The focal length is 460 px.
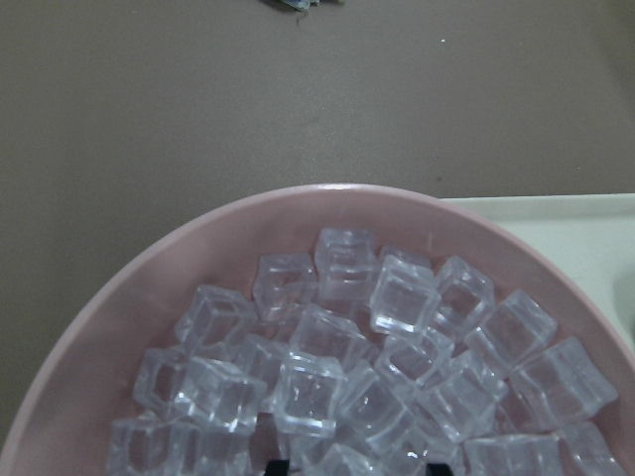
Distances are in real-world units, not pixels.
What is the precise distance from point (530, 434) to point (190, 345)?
0.129m

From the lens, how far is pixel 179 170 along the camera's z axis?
0.917 feet

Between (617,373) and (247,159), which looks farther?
(247,159)

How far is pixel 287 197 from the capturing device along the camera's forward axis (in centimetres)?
16.9

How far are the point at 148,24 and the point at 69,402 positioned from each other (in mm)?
275

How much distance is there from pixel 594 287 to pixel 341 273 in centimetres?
18.3

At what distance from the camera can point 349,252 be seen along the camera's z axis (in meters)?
0.183

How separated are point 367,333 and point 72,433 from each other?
10.5 centimetres

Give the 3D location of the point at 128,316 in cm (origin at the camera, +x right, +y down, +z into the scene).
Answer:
(-6.4, 2.7, 15.3)

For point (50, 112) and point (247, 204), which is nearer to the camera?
point (247, 204)

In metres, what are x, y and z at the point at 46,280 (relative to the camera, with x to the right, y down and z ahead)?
(-0.145, 0.023, 0.244)

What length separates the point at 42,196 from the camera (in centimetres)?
26.3

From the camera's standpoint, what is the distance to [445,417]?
0.171m

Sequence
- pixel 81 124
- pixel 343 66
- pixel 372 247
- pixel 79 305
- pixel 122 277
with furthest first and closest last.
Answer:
pixel 343 66 > pixel 81 124 > pixel 79 305 > pixel 372 247 > pixel 122 277

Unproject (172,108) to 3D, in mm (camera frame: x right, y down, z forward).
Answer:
(-95, -83, 297)

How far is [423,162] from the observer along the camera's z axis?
30.1 centimetres

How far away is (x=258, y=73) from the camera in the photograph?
0.316 m

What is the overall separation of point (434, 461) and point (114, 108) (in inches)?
10.58

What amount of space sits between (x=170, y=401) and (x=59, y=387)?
43 mm

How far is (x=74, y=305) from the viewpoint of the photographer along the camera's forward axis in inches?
9.48

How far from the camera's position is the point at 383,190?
0.174 meters

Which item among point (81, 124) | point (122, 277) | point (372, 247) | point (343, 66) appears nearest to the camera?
point (122, 277)

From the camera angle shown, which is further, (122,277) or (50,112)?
(50,112)
